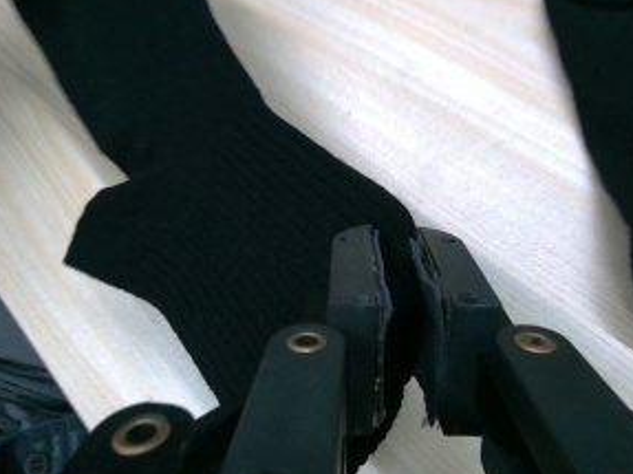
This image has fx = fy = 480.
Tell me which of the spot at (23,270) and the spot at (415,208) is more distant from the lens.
The spot at (23,270)

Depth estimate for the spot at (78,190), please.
23.6 cm

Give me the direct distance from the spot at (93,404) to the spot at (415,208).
14.6 cm

